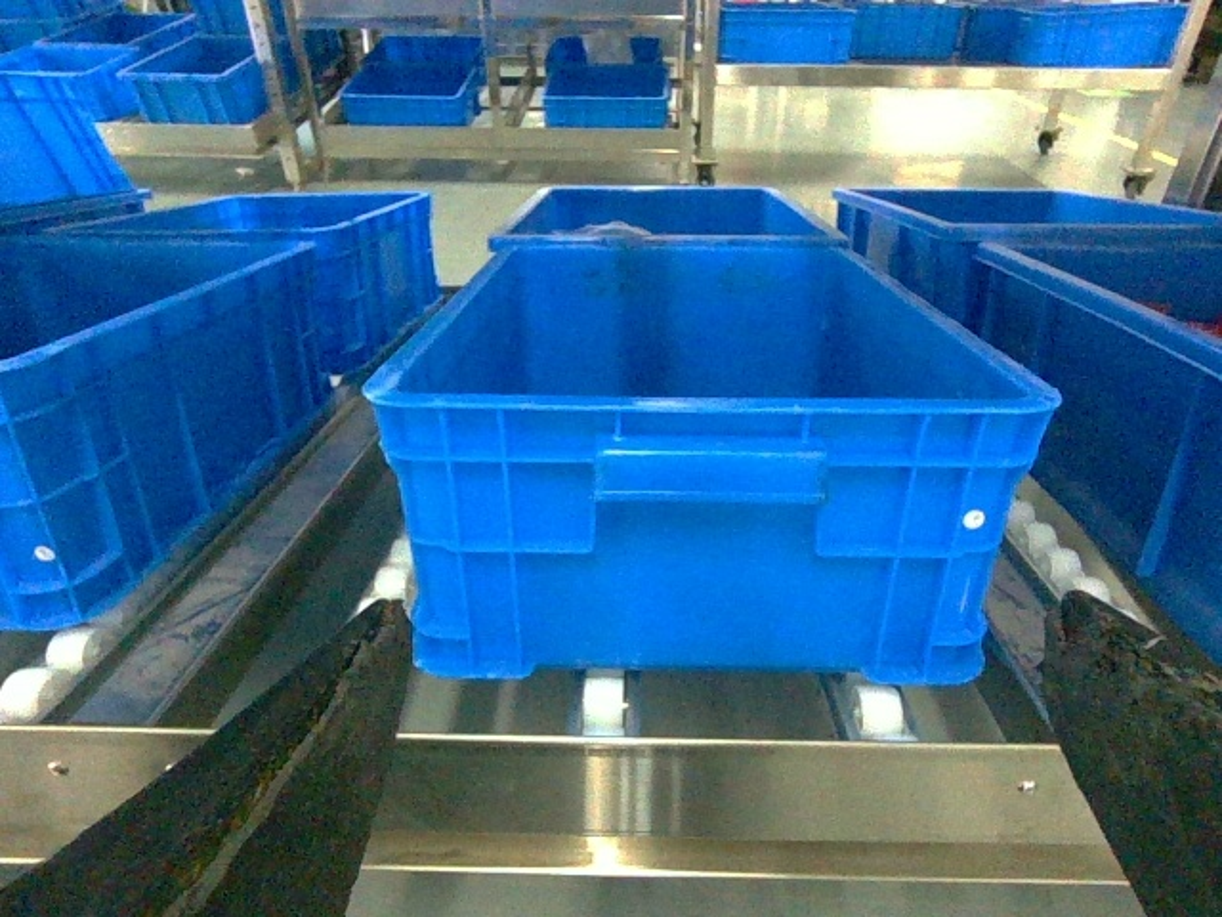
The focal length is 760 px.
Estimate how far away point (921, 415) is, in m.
0.332
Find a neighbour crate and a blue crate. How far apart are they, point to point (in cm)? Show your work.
Neighbour crate: at (159, 367), depth ≈ 50.2 cm
Blue crate: at (673, 457), depth ≈ 33.0 cm
Offset across the image ≈ 33.7 cm
Depth offset = 50.2 - 33.0 = 17.2 cm
Straight-line distance = √(offset across the image² + depth offset²) = √(33.7² + 17.2²) = 37.8 cm
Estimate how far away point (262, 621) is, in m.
0.463
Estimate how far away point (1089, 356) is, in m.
0.559
